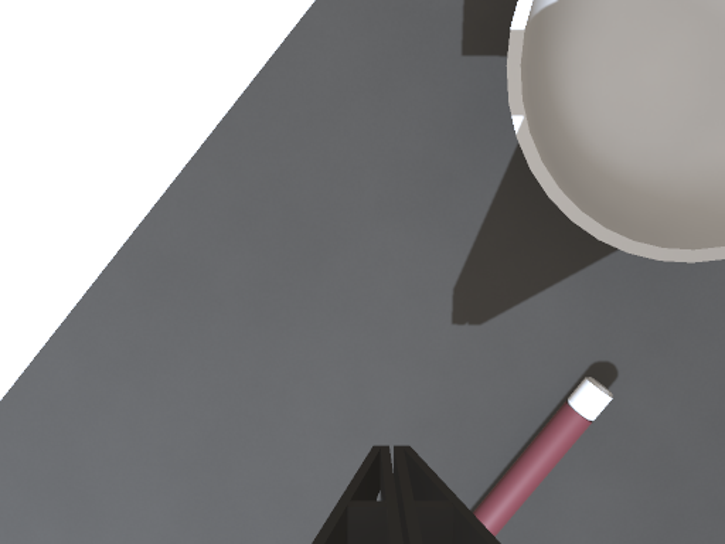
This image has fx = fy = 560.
Operator: Is the pen at [543, 454] beyond where the jaws end up after a 2 cm advance along their pointing direction? Write 1 for yes and 0 for no.
Robot: 1
Operator: Tell me the horizontal and vertical moves to align the end effector with the bowl at [626, 118].
Robot: 6.1 cm to the right / 7.4 cm up.
Operator: What forward distance along the gripper's axis separates the fingertips from the bowl at [626, 118]?
Robot: 3.6 cm.
Operator: For alignment with the pen at [543, 454], what lateral step should the arm take?
Robot: 4.4 cm to the right.
